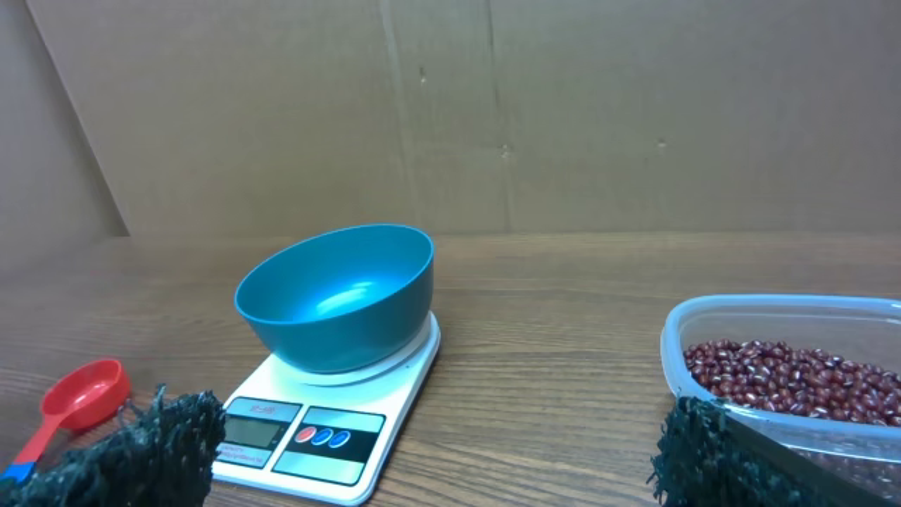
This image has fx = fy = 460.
In which horizontal direction in the image should the gripper be moved to line up with the white scale at (314, 423)? Answer: left
In the image, which vertical direction moves the gripper away from the white scale at (314, 423)? Answer: up
To head to the blue bowl at (332, 302), should the white scale at (314, 423) move down or up in the image? Answer: up
Is the blue bowl at (332, 302) to be moved right or left in the image to line up with the gripper, which stays still? Answer: right
